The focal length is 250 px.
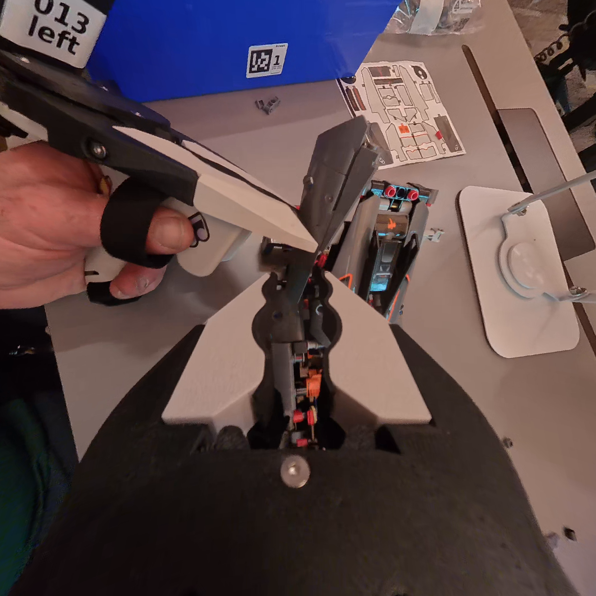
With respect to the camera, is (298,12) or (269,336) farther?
(298,12)

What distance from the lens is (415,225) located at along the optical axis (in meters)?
0.145

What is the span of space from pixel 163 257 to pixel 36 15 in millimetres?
112

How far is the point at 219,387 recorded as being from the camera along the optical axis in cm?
7.0

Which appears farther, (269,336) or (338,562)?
(269,336)

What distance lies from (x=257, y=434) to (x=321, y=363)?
0.225 ft

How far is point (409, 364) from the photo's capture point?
7.8cm

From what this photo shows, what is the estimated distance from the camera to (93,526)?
0.045 metres

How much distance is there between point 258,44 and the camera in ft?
0.739

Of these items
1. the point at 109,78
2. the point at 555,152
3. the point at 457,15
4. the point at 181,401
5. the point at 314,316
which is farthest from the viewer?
the point at 555,152

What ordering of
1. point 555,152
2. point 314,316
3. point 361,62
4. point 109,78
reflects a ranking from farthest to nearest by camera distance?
point 555,152 > point 361,62 > point 109,78 > point 314,316

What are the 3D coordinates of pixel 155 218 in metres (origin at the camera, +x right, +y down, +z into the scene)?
(-0.068, -0.038, 0.119)

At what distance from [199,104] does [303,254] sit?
0.734 feet

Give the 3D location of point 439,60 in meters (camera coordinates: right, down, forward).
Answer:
(0.212, -0.356, 0.375)

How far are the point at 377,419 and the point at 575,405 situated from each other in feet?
1.431

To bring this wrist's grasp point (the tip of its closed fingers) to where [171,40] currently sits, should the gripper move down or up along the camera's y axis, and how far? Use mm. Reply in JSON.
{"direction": "up", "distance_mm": 184}

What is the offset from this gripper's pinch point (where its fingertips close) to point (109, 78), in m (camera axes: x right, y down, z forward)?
(-0.153, -0.163, 0.049)

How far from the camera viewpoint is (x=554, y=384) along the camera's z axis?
1.037 ft

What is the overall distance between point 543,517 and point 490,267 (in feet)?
0.933

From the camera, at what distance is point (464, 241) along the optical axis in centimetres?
32.0

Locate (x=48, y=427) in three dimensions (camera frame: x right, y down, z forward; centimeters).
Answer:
(-20.4, 10.7, 20.5)

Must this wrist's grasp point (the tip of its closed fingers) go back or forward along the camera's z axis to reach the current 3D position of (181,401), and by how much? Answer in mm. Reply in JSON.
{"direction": "back", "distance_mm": 86}

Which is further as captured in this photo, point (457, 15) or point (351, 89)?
point (457, 15)

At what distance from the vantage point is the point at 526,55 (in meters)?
0.448

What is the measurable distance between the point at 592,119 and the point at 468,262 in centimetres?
186.9

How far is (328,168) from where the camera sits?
0.116m

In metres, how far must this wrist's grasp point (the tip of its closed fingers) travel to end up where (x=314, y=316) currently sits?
0.035
